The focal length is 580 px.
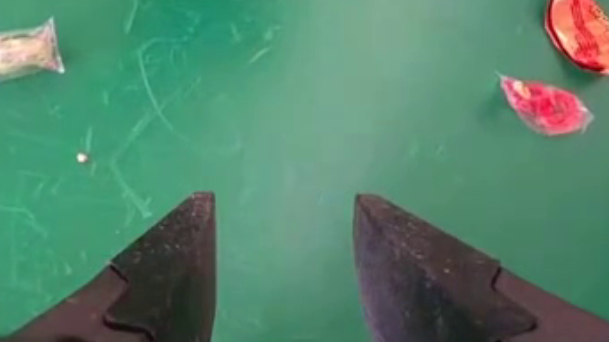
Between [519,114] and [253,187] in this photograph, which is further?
[519,114]

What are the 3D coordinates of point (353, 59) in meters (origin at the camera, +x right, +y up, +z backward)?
(0.033, 0.077, -0.401)

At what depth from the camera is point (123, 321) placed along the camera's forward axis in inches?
2.39

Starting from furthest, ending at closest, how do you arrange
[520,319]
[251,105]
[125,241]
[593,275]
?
[593,275] → [251,105] → [125,241] → [520,319]

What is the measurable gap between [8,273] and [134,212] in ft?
0.275

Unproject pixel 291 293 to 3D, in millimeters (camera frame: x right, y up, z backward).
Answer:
(-10, -75, -370)

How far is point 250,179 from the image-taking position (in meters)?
0.375

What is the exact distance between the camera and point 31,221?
344 mm

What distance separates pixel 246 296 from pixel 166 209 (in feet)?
0.242

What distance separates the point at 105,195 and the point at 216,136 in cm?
8.0

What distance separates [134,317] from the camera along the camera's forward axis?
0.202 feet

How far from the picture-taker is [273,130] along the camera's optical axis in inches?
15.06

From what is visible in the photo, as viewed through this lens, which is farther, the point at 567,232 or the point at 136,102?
the point at 567,232

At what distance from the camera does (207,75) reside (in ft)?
1.244

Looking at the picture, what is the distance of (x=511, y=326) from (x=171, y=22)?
1.160 ft

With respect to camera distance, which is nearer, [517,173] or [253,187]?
[253,187]

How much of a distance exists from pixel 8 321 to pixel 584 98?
41.1 cm

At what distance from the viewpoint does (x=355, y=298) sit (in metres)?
0.377

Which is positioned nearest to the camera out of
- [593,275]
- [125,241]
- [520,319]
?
[520,319]

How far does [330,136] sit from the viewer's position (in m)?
0.389

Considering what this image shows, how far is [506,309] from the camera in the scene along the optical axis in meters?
0.069

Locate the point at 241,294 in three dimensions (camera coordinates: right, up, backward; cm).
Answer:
(-4.0, -7.6, -36.4)
